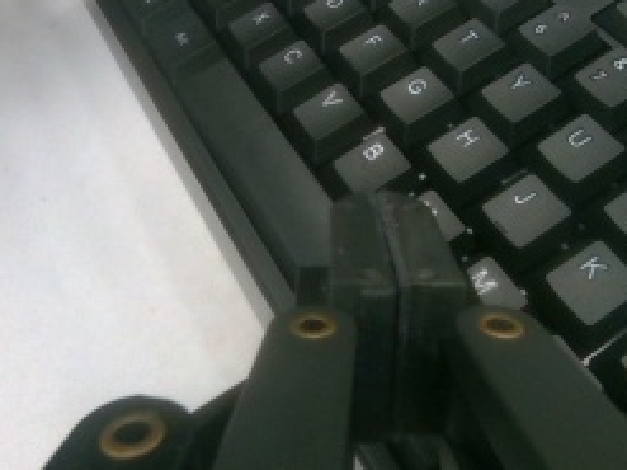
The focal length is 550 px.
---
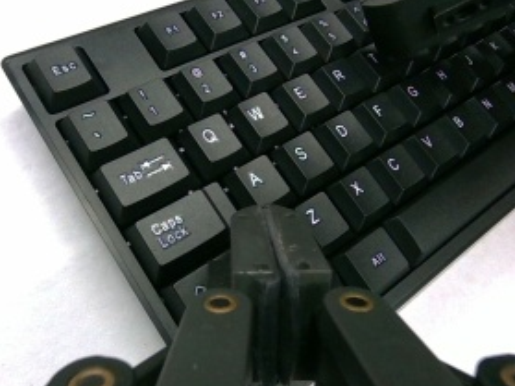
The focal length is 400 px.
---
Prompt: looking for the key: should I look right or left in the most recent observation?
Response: left

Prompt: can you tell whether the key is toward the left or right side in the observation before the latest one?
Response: right

